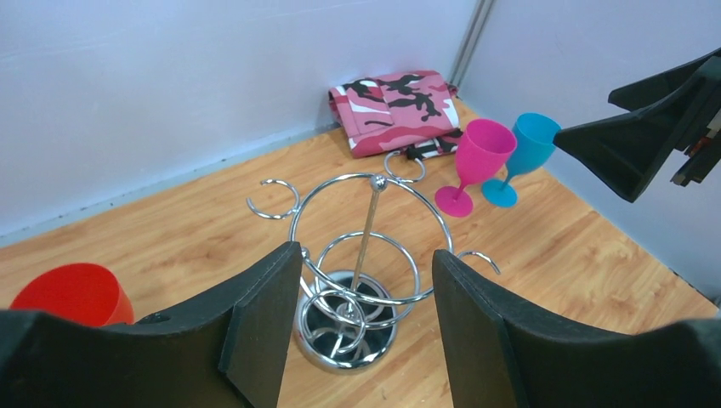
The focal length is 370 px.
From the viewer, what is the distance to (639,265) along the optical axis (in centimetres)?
67.6

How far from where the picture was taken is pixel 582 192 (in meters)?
0.833

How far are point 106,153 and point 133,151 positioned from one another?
0.036 m

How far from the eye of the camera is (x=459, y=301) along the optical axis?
0.104 meters

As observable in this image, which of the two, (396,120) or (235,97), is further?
(396,120)

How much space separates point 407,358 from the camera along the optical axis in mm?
502

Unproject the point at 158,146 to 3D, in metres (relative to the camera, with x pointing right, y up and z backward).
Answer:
(-0.335, 0.098, -0.586)

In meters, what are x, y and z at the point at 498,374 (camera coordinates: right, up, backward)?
(0.026, -0.033, -0.072)

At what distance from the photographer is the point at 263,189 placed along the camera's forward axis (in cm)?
64.3

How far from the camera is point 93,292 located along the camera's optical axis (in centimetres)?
36.3

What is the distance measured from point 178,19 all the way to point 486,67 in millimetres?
694

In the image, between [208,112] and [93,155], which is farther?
[208,112]

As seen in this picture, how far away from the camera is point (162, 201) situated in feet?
1.938

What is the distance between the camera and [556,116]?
81.1cm

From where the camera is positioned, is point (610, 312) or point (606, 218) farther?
point (606, 218)

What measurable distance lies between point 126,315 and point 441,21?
30.83 inches

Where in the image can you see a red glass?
(72, 293)

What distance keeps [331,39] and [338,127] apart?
0.197 metres
